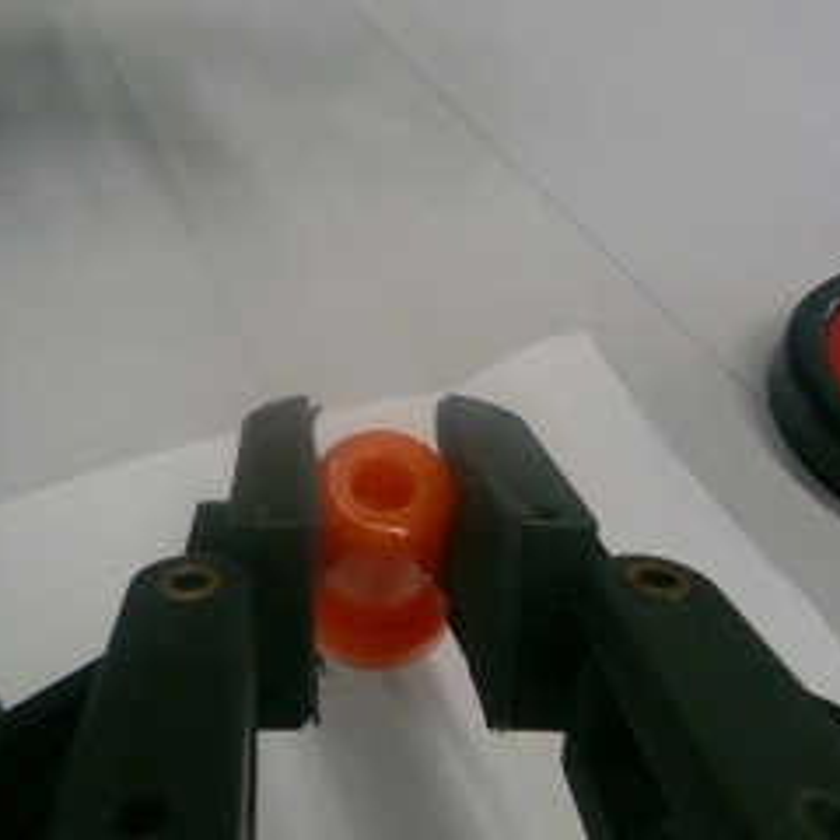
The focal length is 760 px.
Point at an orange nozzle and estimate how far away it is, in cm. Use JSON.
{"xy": [386, 488], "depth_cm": 8.9}
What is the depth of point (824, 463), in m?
0.14
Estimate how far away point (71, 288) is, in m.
0.20
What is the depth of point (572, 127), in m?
0.22
